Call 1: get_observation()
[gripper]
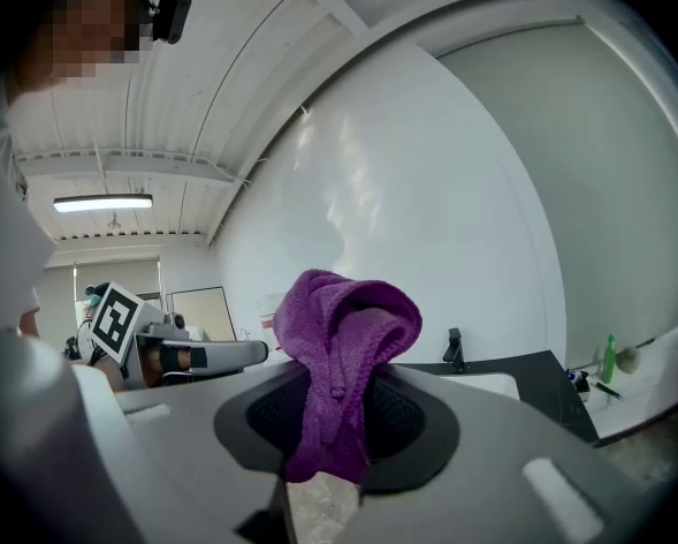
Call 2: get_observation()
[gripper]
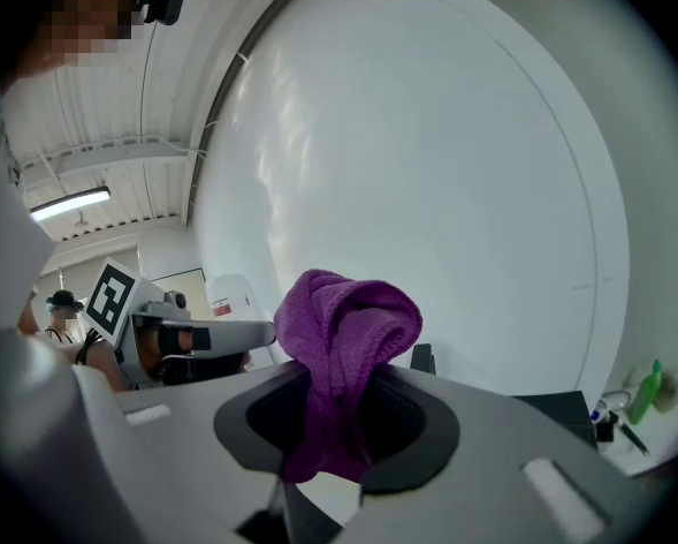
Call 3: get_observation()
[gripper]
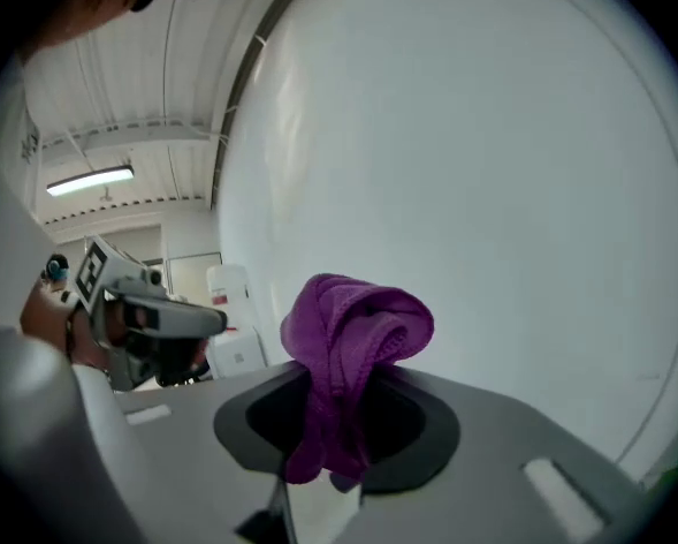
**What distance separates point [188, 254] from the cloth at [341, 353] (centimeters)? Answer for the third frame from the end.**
approx. 410.6 cm

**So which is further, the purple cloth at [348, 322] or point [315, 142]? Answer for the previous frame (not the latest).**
point [315, 142]

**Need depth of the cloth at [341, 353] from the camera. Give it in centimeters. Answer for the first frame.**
approx. 9.4 cm

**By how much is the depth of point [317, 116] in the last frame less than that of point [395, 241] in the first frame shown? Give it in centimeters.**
52.6 cm

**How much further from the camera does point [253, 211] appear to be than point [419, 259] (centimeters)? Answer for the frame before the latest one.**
approx. 49.0 cm

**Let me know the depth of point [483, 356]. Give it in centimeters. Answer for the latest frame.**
approx. 18.0 cm

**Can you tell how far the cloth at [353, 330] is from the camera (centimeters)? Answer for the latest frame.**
approx. 9.3 cm

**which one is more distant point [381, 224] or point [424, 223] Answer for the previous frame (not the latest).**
point [381, 224]

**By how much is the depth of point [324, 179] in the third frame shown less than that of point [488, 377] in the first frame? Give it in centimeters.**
12.8 cm

